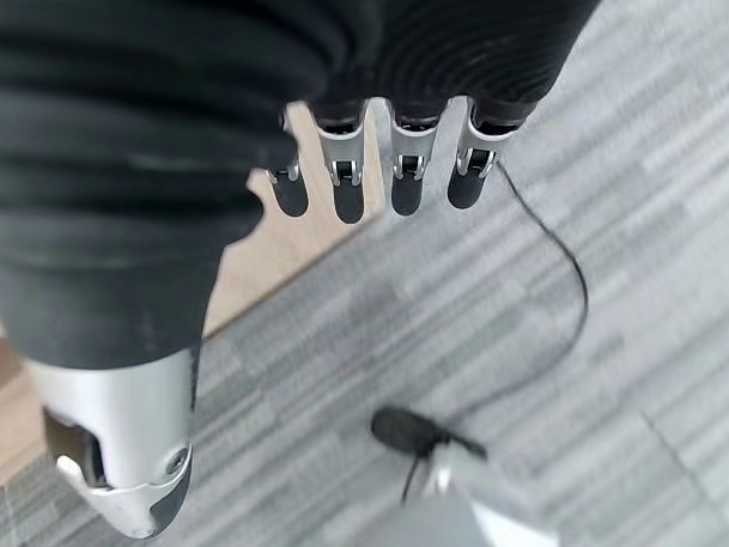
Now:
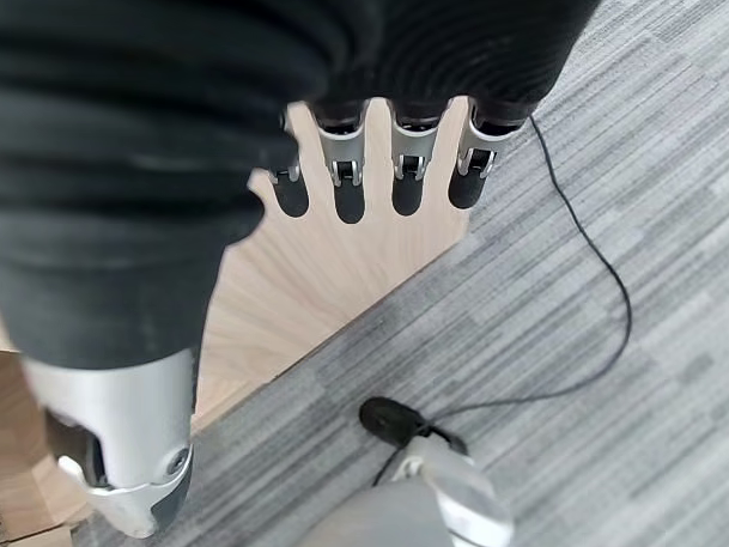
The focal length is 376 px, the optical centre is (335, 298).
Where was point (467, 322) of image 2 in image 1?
[388, 297]
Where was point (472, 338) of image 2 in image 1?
[392, 313]
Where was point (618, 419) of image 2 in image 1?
[526, 395]
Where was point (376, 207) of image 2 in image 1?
hidden
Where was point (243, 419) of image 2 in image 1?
hidden
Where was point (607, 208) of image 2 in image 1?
[535, 183]
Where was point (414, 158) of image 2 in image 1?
on the gripper
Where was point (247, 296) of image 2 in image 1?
hidden
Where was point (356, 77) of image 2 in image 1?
on the gripper
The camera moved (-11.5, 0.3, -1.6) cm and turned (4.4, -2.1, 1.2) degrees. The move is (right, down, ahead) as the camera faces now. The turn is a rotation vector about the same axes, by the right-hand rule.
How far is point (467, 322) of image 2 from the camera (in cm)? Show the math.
In image 1: (388, 297)
Lens distortion: small
Without the rotation = (388, 297) rotated by (-4.4, 2.1, -1.2) degrees = (403, 325)
Parallax in x = 403 − 467 = -64 px
Pixels from centre = 403 − 335 = 68 px
Depth = (focal length × move right − pixels from centre × move ahead) ÷ parallax = (376 × (-11.5) − 68 × (-1.6)) ÷ (-64) = (-4324 − (-108.8)) ÷ (-64) = -4215.2 ÷ (-64) = 65.9 cm
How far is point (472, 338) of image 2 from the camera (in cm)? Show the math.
In image 1: (392, 313)
Lens distortion: small
Without the rotation = (392, 313) rotated by (-4.4, 2.1, -1.2) degrees = (407, 341)
Parallax in x = 407 − 472 = -65 px
Pixels from centre = 407 − 335 = 72 px
Depth = (focal length × move right − pixels from centre × move ahead) ÷ parallax = (376 × (-11.5) − 72 × (-1.6)) ÷ (-65) = (-4324 − (-115.2)) ÷ (-65) = -4208.8 ÷ (-65) = 64.8 cm
